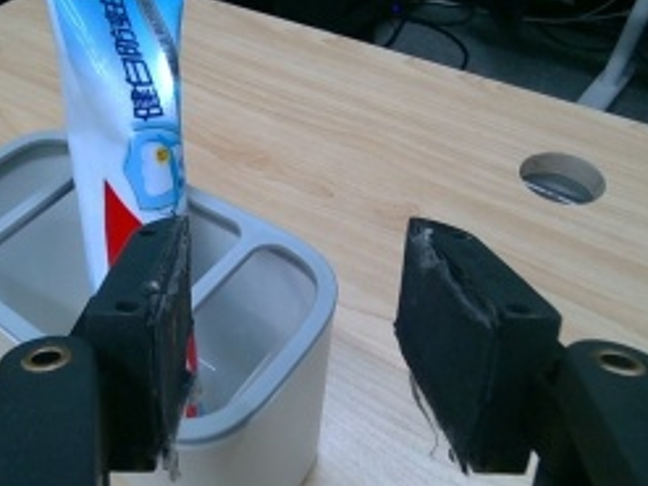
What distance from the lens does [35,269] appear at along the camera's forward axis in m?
0.204

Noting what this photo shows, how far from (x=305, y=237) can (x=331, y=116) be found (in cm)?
11.9

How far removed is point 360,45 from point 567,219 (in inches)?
8.98

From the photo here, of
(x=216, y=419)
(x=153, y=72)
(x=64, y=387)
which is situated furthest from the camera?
(x=153, y=72)

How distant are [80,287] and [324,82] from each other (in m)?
0.278

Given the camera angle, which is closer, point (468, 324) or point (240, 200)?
point (468, 324)

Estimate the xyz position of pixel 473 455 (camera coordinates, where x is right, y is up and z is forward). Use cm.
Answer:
(2.0, -2.9, 8.1)

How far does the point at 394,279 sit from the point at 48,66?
348 mm

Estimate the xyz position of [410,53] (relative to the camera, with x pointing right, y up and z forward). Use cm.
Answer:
(24.8, 55.5, 171.7)

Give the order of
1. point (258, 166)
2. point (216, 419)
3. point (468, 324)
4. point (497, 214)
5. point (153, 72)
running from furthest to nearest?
1. point (258, 166)
2. point (497, 214)
3. point (153, 72)
4. point (216, 419)
5. point (468, 324)

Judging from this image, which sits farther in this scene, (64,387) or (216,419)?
(216,419)

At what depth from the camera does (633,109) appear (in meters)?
1.549

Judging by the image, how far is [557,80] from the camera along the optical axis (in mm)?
1631

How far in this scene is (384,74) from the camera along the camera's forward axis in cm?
45.3

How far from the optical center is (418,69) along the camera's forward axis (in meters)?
0.459

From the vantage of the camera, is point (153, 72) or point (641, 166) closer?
point (153, 72)

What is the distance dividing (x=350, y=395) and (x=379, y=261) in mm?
84

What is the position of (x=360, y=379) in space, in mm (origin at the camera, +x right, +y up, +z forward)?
(17, -65, 277)

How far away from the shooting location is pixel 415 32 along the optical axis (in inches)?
70.63

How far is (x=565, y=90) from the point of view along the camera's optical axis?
1.600m

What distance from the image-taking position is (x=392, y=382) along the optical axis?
0.276 metres

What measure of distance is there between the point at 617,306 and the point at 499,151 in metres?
0.129

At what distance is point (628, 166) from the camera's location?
385 mm
